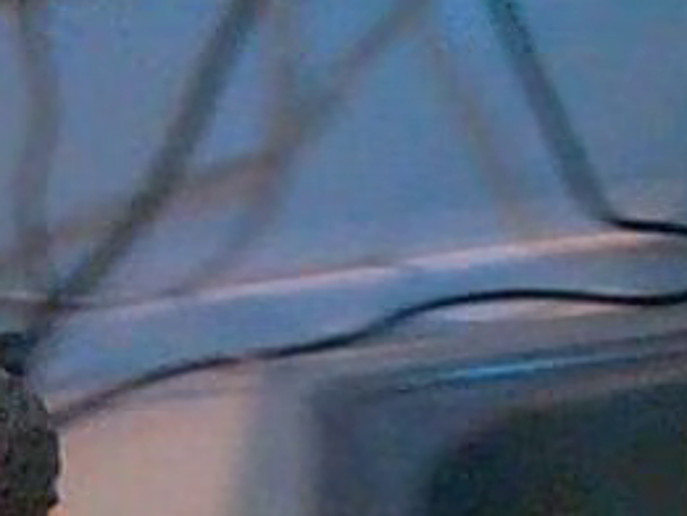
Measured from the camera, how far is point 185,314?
1.800ft

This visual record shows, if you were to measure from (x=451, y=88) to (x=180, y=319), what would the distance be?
0.593 feet

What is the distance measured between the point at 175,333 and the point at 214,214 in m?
0.07

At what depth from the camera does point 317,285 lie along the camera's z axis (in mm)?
552

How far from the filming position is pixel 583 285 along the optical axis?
553mm

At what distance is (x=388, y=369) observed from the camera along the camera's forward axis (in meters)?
0.51

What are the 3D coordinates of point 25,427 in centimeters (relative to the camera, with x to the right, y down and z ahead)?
(-2.9, 1.5, 9.3)

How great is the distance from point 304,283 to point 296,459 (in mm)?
135

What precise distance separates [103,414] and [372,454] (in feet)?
0.47

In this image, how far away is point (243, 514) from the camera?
0.40 meters

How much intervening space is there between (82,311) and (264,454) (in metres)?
0.15

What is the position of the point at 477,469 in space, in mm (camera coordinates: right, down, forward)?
(58, 93, 456)

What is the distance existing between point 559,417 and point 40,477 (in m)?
0.40

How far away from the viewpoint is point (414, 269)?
21.93 inches

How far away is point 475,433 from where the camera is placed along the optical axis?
0.46 m

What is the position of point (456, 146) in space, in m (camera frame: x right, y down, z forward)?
(0.056, -0.055, 0.540)

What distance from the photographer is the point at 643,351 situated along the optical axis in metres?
0.51

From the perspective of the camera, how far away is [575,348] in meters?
0.52
